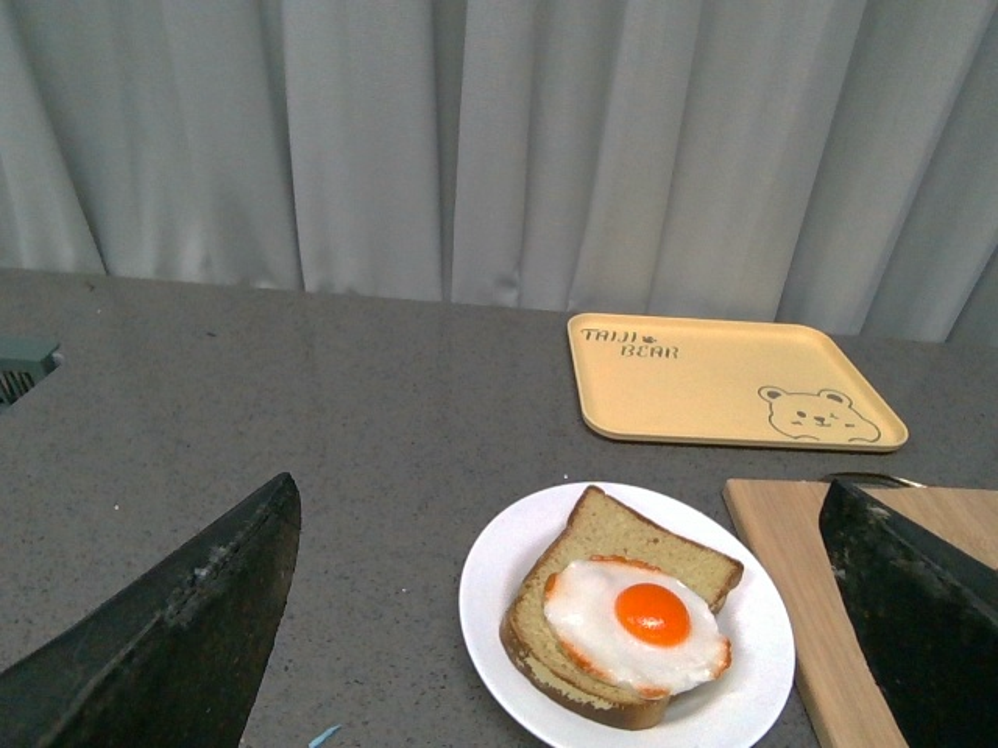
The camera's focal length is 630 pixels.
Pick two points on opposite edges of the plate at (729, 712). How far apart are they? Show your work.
Physical size ≈ 19.8 cm
Edge pixels: (460, 614), (786, 614)
Size in the image = 786 - 460 = 326 px
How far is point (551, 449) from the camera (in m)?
0.546
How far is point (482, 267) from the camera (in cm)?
74.4
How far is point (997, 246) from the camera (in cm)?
70.6
